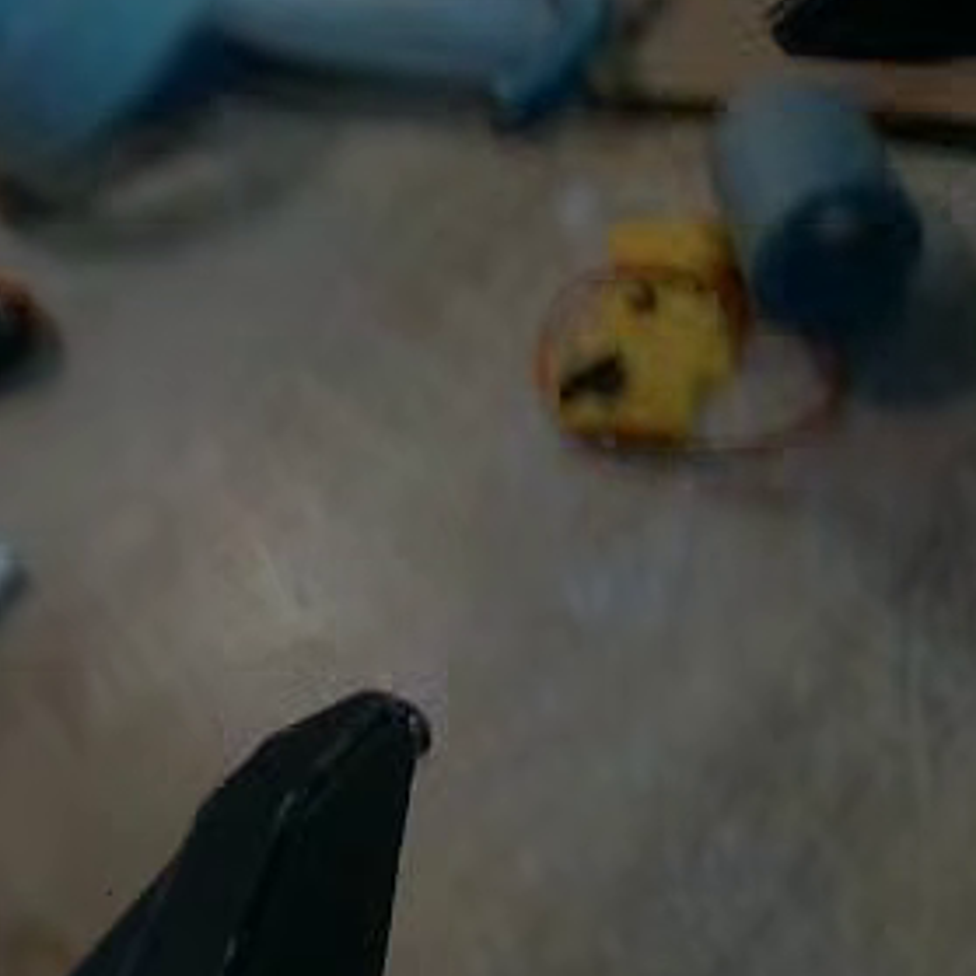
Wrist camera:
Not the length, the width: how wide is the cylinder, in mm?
27 mm
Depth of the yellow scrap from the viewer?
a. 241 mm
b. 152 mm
a.
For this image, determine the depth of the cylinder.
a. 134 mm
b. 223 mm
b.
